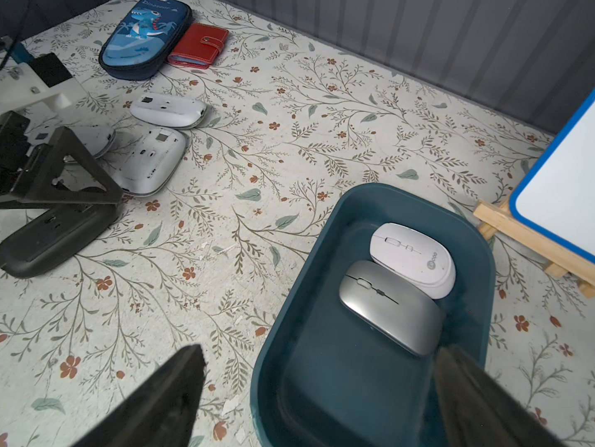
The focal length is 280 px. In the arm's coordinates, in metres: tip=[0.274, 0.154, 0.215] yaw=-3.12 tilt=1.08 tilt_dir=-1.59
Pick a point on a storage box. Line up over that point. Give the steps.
Storage box: at (325, 388)
Going straight down, the gripper lands at: (310, 395)
Gap right in the image ≈ 0.013 m
Gap up in the image ≈ 0.006 m
Image right, in the arm's axes = (cos(yaw), sin(yaw)) = (cos(-3.12), sin(-3.12)) = (-1.000, -0.022)
Image up, in the arm's axes = (-sin(yaw), cos(yaw)) = (0.022, -1.000)
Move = gap right × image right + gap up × image up = 0.013 × (-1.000, -0.022) + 0.006 × (0.022, -1.000) = (-0.013, -0.006) m
Target = tip + move = (0.274, 0.154) + (-0.013, -0.006) = (0.261, 0.148) m
Length of the move = √((-0.013)² + (-0.006)²) = 0.014 m
Lined up before the move (within 0.02 m)? 0.014 < 0.02, so yes
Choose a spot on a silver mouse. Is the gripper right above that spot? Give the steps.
Silver mouse: at (390, 306)
Going straight down, the gripper lands at: (310, 395)
Gap right in the image ≈ 0.075 m
Gap up in the image ≈ 0.068 m
Image right, in the arm's axes = (cos(yaw), sin(yaw)) = (cos(-3.12), sin(-3.12)) = (-1.000, -0.022)
Image up, in the arm's axes = (-sin(yaw), cos(yaw)) = (0.022, -1.000)
Move = gap right × image right + gap up × image up = 0.075 × (-1.000, -0.022) + 0.068 × (0.022, -1.000) = (-0.074, -0.070) m
Target = tip + move = (0.274, 0.154) + (-0.074, -0.070) = (0.200, 0.084) m
Length of the move = √((-0.074)² + (-0.070)²) = 0.102 m
Lined up (within 0.02 m)? 0.102 ≥ 0.02, so no
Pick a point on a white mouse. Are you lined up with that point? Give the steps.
White mouse: at (411, 259)
Going straight down, the gripper lands at: (310, 395)
Gap right in the image ≈ 0.103 m
Gap up in the image ≈ 0.114 m
Image right, in the arm's axes = (cos(yaw), sin(yaw)) = (cos(-3.12), sin(-3.12)) = (-1.000, -0.022)
Image up, in the arm's axes = (-sin(yaw), cos(yaw)) = (0.022, -1.000)
Move = gap right × image right + gap up × image up = 0.103 × (-1.000, -0.022) + 0.114 × (0.022, -1.000) = (-0.100, -0.116) m
Target = tip + move = (0.274, 0.154) + (-0.100, -0.116) = (0.174, 0.038) m
Length of the move = √((-0.100)² + (-0.116)²) = 0.153 m
Lined up (within 0.02 m)? 0.153 ≥ 0.02, so no
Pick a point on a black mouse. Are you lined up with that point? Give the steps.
Black mouse: at (53, 238)
Going straight down, the gripper lands at: (310, 395)
Gap right in the image ≈ -0.285 m
Gap up in the image ≈ 0.131 m
Image right, in the arm's axes = (cos(yaw), sin(yaw)) = (cos(-3.12), sin(-3.12)) = (-1.000, -0.022)
Image up, in the arm's axes = (-sin(yaw), cos(yaw)) = (0.022, -1.000)
Move = gap right × image right + gap up × image up = -0.285 × (-1.000, -0.022) + 0.131 × (0.022, -1.000) = (0.288, -0.125) m
Target = tip + move = (0.274, 0.154) + (0.288, -0.125) = (0.562, 0.029) m
Length of the move = √(0.288² + (-0.125)²) = 0.314 m
Lined up (within 0.02 m)? 0.314 ≥ 0.02, so no
